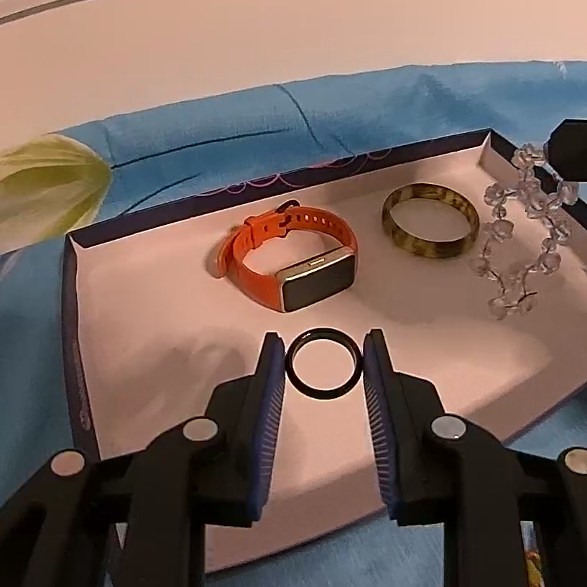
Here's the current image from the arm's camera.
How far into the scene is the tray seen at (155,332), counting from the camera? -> It's roughly 206 millimetres from the lens.
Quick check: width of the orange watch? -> I'd say 70 millimetres.
